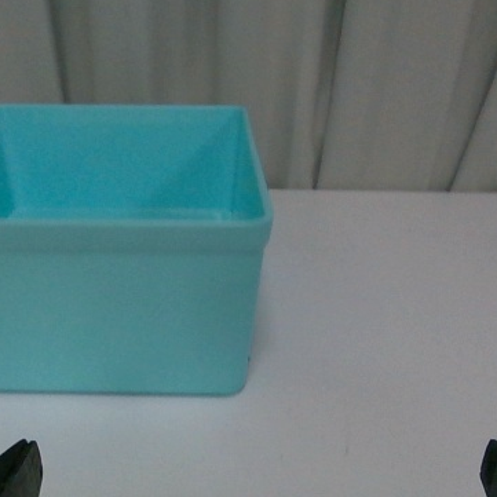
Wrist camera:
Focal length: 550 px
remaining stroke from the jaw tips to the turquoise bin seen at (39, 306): 0.18m.
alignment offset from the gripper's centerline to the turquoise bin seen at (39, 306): 0.09m to the left and 0.06m down.
